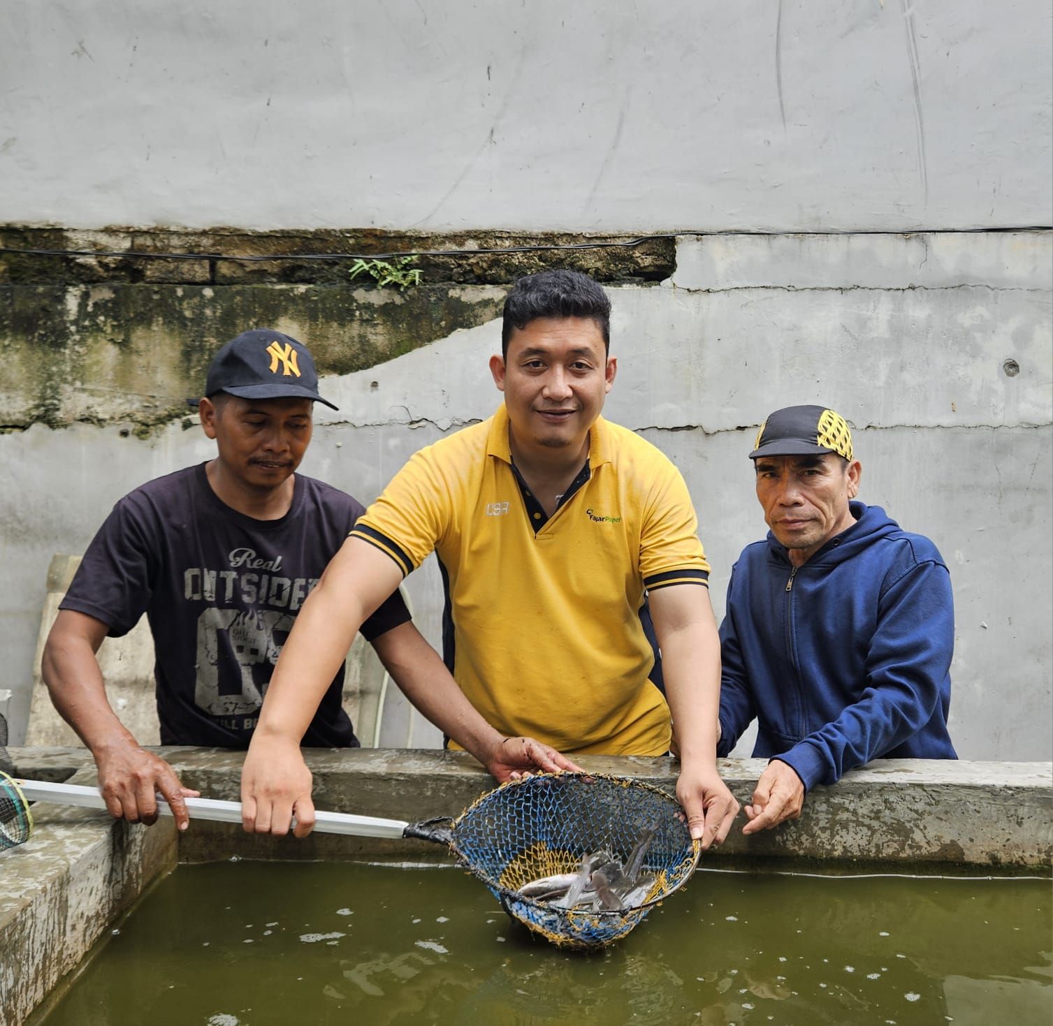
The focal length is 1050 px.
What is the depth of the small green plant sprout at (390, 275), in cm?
495.7
